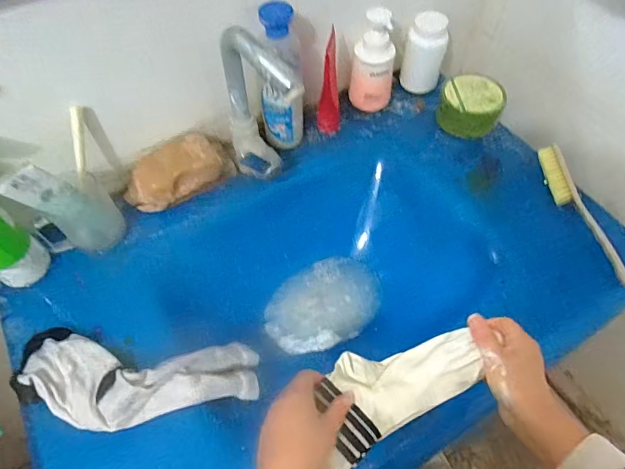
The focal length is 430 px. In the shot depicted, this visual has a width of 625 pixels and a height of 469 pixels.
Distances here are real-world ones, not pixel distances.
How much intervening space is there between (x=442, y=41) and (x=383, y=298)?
1.358 feet

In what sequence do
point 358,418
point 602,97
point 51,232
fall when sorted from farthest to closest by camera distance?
point 602,97 > point 51,232 > point 358,418

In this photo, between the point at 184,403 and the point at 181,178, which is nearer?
the point at 184,403

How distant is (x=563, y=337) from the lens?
0.560m

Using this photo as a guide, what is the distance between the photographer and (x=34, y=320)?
1.810 ft

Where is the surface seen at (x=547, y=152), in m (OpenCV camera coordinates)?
(0.342, -0.120, 0.629)

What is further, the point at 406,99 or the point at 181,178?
the point at 406,99

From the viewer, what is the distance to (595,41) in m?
0.618

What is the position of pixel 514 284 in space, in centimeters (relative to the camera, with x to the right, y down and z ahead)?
(28.5, 7.1, 60.9)

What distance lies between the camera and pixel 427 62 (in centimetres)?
69.5

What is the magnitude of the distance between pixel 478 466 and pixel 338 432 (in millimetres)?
910

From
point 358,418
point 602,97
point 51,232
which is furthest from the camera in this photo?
point 602,97

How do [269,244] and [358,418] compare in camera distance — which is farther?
[269,244]

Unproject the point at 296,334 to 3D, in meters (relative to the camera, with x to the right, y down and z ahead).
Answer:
(-0.024, 0.152, 0.655)

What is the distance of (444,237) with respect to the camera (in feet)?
2.167

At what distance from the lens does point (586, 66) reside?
2.124 ft

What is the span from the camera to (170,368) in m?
0.483

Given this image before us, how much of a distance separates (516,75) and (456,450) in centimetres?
96.1

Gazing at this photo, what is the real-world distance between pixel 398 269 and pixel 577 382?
617 millimetres

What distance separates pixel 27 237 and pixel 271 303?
1.104ft

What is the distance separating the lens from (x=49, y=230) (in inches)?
21.85

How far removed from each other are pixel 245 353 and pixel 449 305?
30.9cm

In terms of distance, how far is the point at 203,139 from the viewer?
2.025ft
